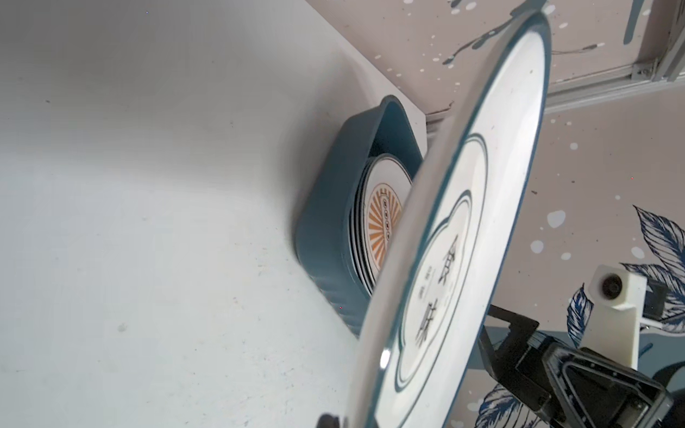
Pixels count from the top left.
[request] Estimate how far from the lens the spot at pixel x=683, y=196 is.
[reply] 24.0 inches.
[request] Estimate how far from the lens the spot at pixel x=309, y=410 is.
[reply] 14.7 inches.
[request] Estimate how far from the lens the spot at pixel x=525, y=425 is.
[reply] 28.0 inches.
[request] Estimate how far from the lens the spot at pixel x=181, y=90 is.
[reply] 10.8 inches.
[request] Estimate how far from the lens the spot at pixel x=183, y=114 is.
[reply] 10.8 inches.
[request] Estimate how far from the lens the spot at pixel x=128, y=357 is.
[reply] 8.9 inches.
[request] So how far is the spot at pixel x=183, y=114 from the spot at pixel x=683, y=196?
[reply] 30.2 inches.
